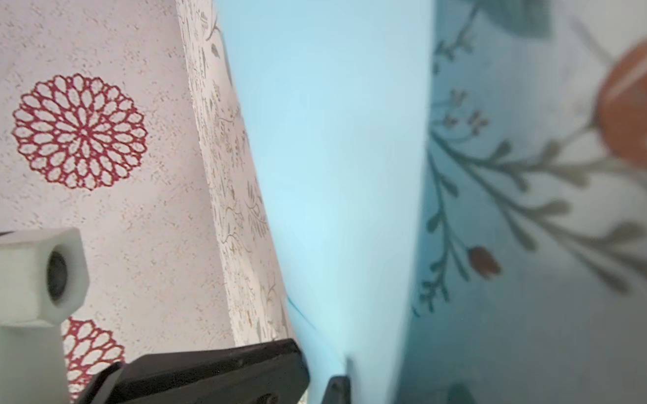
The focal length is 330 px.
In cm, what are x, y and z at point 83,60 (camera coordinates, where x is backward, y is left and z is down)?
(-55.5, 37.2, -20.7)

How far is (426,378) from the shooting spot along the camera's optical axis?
7.4 cm

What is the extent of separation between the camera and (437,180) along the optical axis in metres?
0.061

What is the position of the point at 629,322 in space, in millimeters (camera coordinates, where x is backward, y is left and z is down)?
(-35, -36, 13)

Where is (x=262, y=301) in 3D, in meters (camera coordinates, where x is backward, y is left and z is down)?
(-0.257, 0.045, 0.071)

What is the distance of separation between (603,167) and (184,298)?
65.9cm

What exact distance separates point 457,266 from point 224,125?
10.18 inches

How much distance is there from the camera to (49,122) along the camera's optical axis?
54.0 centimetres

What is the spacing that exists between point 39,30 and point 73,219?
0.880 ft

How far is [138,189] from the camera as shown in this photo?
22.98 inches

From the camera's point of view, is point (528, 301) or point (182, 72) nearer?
point (528, 301)

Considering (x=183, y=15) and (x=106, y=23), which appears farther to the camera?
(x=106, y=23)

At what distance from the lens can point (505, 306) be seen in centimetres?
5.1

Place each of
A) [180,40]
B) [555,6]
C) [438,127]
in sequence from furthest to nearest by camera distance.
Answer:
1. [180,40]
2. [438,127]
3. [555,6]

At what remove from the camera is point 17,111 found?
527mm

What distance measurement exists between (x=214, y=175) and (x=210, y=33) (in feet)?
0.640

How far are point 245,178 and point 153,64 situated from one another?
1.537 ft

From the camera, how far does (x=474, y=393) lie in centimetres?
6.0

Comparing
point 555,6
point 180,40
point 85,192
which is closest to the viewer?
point 555,6

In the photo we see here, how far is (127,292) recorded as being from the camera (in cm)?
57.8

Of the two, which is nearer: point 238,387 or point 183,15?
point 238,387

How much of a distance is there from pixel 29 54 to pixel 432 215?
68.3 centimetres

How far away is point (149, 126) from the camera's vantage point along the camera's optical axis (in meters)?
0.590
